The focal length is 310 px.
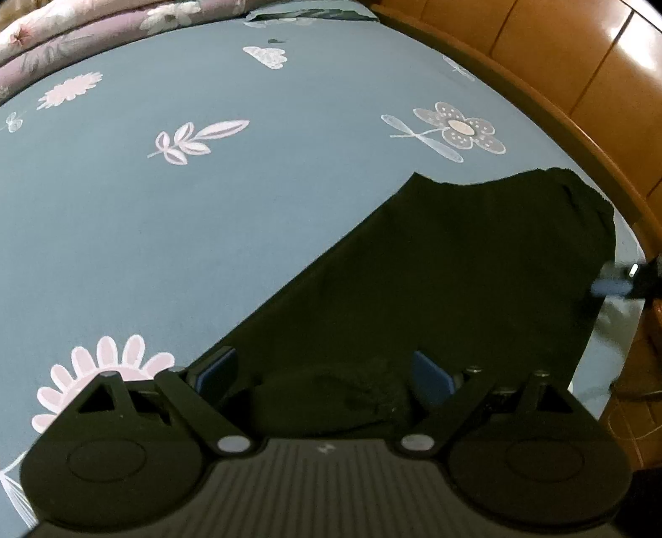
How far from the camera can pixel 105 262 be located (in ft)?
0.727

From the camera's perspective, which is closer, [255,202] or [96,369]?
[96,369]

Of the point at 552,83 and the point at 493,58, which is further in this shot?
the point at 493,58

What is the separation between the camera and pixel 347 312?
0.230 meters

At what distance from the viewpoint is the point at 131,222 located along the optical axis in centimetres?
24.7

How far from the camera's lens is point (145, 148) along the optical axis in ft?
0.984

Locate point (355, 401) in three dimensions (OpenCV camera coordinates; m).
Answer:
(0.015, 0.079, 0.174)

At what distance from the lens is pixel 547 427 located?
0.054 metres

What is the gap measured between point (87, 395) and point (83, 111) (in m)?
0.501

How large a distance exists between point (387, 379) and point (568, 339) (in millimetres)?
227

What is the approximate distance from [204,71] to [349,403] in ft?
1.726

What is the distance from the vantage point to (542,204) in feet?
1.115

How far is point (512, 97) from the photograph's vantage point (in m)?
0.591

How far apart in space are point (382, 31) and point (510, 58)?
38.6cm

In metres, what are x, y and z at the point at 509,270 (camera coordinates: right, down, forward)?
(0.183, 0.000, 0.284)

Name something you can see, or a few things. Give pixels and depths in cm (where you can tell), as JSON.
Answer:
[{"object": "folded floral quilt", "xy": [98, 24]}, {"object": "black garment", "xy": [434, 280], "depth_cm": 26.0}, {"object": "grey-blue sheet", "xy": [119, 255], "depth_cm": 22.8}]

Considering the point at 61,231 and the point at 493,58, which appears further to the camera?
the point at 493,58

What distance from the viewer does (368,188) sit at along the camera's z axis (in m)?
0.319
